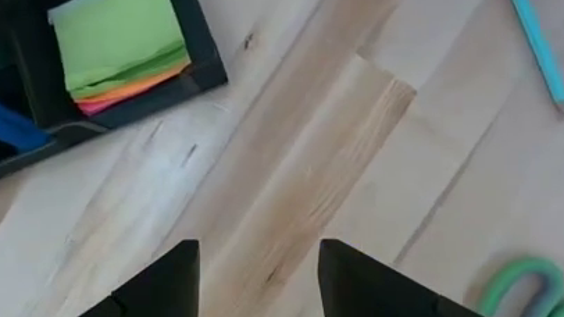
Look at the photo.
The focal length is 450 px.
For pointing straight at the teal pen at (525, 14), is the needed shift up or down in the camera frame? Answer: Up
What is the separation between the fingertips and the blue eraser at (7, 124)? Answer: Roughly 23.1 centimeters
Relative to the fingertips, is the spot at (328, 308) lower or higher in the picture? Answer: Lower
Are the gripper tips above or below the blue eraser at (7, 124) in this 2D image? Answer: Below
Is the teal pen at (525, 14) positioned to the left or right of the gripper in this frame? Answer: Right
